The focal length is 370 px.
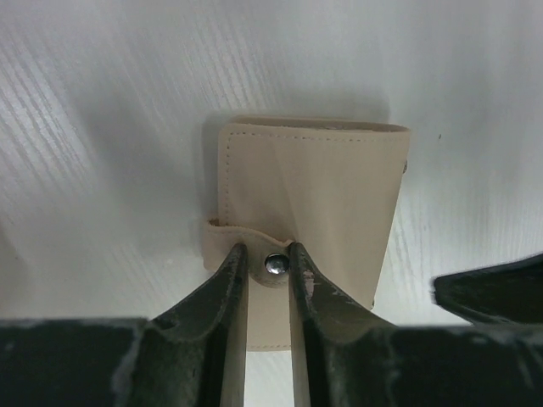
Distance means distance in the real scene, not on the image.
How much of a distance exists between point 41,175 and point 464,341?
5.22 inches

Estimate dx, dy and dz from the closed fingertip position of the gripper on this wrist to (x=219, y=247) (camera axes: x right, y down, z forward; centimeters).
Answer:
(-2.0, -0.1, 0.0)

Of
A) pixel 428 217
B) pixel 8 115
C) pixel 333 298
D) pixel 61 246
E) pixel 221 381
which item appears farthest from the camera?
pixel 428 217

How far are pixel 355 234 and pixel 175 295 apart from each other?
8.3 cm

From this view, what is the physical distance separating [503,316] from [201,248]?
0.113 m

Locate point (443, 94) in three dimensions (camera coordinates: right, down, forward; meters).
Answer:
(0.082, -0.052, 0.174)

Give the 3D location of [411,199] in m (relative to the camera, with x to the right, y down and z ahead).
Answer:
(0.075, -0.002, 0.194)

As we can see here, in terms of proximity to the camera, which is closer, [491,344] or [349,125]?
[491,344]

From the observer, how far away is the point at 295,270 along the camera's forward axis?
110 millimetres

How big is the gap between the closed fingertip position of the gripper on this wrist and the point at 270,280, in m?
0.015

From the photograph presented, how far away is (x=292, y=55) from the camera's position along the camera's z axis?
0.456 ft

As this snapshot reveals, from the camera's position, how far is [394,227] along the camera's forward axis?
0.648ft

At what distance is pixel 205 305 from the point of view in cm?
8.4

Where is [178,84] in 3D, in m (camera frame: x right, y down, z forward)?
(-0.032, -0.042, 0.128)

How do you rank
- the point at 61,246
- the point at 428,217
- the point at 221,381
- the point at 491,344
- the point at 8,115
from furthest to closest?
the point at 428,217
the point at 61,246
the point at 8,115
the point at 221,381
the point at 491,344

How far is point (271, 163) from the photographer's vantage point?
5.48 inches

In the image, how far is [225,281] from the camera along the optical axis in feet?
0.326

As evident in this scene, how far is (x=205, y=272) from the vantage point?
16.3cm

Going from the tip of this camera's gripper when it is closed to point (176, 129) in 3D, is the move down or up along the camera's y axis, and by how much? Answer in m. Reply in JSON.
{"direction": "up", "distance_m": 0.046}

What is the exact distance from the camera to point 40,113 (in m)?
0.116

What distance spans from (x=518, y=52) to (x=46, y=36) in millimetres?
207

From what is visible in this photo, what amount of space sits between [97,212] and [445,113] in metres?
0.163

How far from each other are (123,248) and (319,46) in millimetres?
110

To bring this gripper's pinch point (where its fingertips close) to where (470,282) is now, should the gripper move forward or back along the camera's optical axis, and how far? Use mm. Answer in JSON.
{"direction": "back", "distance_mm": 23}

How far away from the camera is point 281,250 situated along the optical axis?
151 mm

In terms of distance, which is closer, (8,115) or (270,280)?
(8,115)

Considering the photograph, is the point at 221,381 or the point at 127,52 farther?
the point at 127,52
